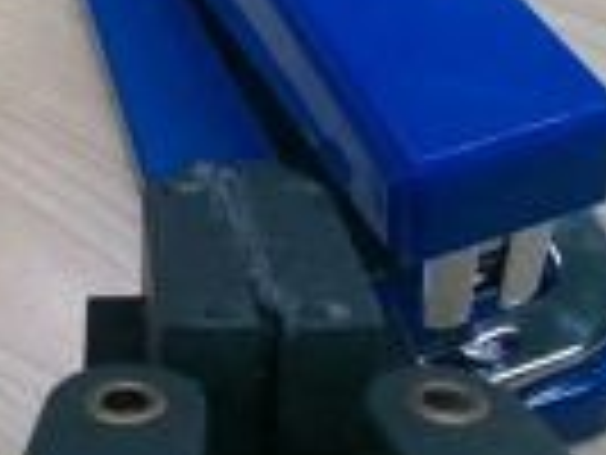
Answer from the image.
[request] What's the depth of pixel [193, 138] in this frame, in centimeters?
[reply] 15.6 centimeters.
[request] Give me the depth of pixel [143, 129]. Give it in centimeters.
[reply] 15.9 centimeters.
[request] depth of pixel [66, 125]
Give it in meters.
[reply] 0.175 meters.
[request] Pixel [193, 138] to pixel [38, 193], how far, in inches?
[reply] 1.2 inches.
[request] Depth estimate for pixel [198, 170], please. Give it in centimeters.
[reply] 10.6 centimeters.
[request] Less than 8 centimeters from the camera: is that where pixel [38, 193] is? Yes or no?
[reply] No.
